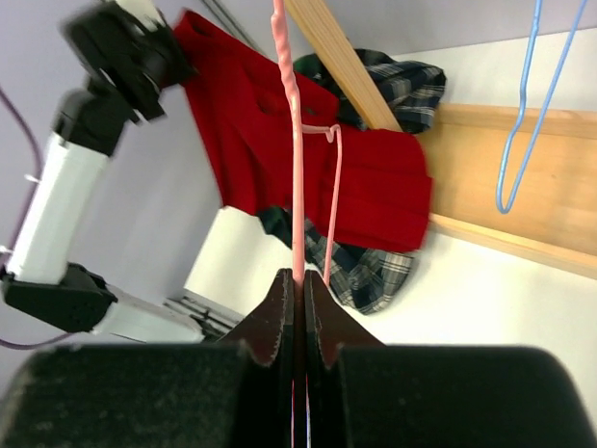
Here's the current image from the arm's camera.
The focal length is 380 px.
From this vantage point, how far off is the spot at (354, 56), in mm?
542 millimeters.
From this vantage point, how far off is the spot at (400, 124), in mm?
691 millimeters.
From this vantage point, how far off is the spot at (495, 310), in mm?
568 millimeters.
